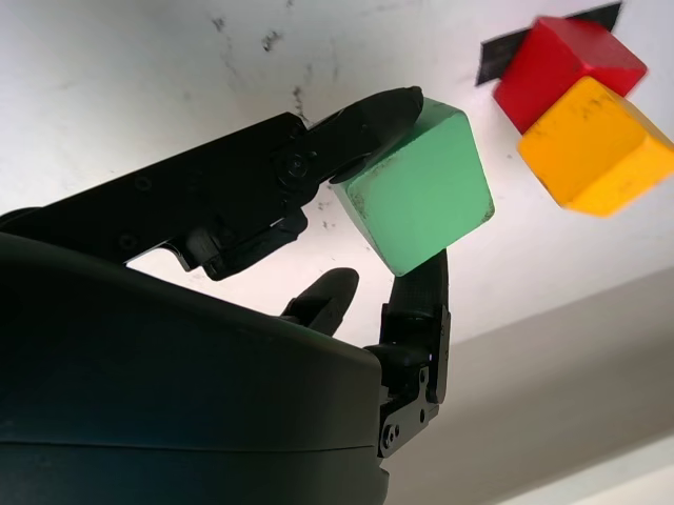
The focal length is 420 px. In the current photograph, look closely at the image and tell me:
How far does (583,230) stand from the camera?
0.497 meters

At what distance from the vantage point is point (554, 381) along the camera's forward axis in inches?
28.60

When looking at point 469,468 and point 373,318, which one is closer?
point 373,318

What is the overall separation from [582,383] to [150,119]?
0.788m

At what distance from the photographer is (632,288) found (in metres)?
0.772

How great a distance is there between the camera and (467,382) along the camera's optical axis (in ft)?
2.419

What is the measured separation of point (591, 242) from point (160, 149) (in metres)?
0.532

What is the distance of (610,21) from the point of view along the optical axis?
0.768ft

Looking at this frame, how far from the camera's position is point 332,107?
0.227 metres

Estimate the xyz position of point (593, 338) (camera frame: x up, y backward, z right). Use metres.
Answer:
(-0.154, -0.747, 0.450)

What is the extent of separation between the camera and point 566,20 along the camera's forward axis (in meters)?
0.221

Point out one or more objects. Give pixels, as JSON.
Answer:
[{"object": "green block", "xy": [422, 192]}]

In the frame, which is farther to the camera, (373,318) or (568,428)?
(568,428)

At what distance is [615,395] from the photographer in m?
0.711

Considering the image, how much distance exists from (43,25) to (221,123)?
7.9cm

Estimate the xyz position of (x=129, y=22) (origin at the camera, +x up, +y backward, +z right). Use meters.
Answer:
(0.092, -0.164, -0.087)

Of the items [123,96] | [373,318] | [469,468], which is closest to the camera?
[123,96]

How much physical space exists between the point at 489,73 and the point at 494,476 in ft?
2.191
